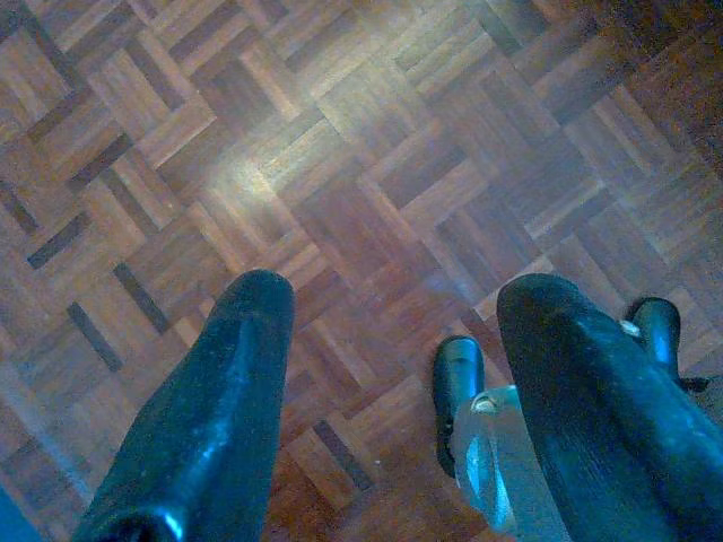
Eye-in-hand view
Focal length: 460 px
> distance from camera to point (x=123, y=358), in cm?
70.3 cm, roughly.
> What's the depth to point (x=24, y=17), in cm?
Around 70.6 cm.
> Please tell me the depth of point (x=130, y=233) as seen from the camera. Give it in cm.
69.8 cm, roughly.
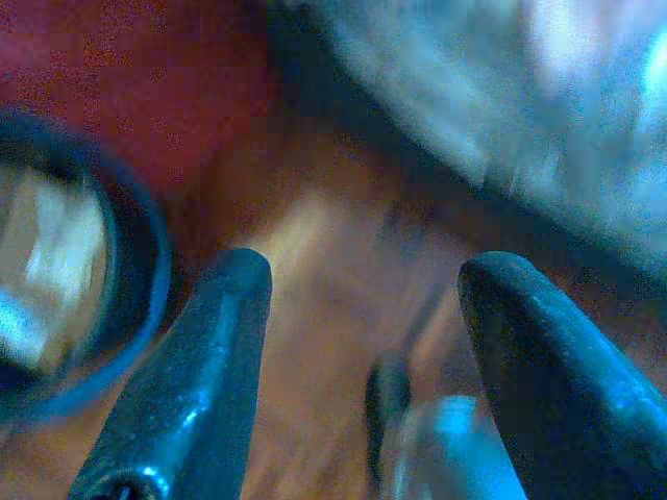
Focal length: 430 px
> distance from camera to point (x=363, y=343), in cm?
64.8 cm, roughly.
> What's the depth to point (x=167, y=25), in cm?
Around 46.0 cm.
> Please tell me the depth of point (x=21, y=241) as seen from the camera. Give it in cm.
51.6 cm, roughly.
